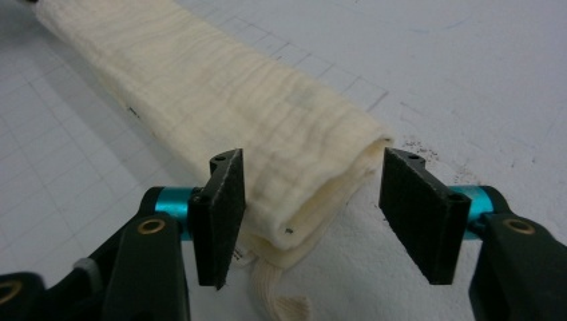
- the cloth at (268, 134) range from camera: 0.114m
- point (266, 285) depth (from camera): 0.114m
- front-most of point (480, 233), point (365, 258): point (480, 233)
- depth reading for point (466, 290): 0.107m
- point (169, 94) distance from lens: 0.141m
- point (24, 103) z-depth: 0.190m
